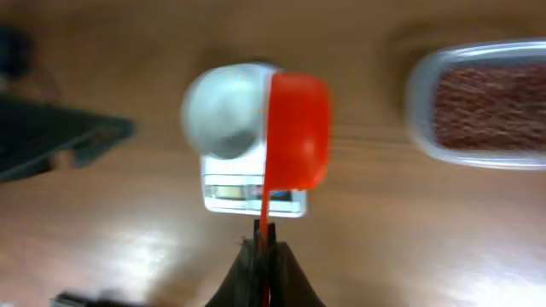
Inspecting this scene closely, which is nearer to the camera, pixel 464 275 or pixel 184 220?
pixel 464 275

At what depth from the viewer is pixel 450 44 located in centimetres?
34.4

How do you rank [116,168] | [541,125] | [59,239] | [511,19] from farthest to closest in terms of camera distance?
[59,239], [116,168], [511,19], [541,125]

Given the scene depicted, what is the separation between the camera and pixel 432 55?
0.351 m

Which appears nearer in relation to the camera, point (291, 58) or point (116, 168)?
point (291, 58)

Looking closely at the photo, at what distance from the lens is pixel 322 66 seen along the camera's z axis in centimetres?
39.7

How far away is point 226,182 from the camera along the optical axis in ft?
1.412

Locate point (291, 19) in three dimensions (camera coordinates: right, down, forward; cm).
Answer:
(3.1, -19.9, 41.0)

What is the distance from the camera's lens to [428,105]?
29.8 cm

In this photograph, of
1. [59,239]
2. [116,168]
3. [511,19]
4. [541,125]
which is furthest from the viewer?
[59,239]

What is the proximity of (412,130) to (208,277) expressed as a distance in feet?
1.295

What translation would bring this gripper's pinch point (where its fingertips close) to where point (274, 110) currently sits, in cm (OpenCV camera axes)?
(0.2, -5.2, 1.9)

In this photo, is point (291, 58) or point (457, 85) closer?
point (457, 85)

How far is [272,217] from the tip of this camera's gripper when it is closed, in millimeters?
340

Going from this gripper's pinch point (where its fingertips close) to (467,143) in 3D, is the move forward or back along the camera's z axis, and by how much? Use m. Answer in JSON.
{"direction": "forward", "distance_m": 0.203}

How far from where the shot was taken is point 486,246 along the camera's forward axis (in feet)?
1.110

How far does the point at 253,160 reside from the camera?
0.406 meters

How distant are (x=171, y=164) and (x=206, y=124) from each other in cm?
13.8

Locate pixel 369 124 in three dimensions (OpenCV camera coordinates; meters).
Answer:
(0.136, -0.040, 0.378)

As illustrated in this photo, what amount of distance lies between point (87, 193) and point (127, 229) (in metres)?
0.123

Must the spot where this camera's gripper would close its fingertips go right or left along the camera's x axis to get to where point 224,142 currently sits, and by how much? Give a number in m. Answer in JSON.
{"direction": "left", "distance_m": 0.066}

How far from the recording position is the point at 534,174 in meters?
0.321

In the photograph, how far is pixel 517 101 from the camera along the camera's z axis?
0.286 metres

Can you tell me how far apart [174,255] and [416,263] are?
0.390 m

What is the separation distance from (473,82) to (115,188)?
1.933ft

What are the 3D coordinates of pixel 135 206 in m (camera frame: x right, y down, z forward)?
(-0.255, 0.101, 0.519)

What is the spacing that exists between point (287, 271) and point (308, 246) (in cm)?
36.4
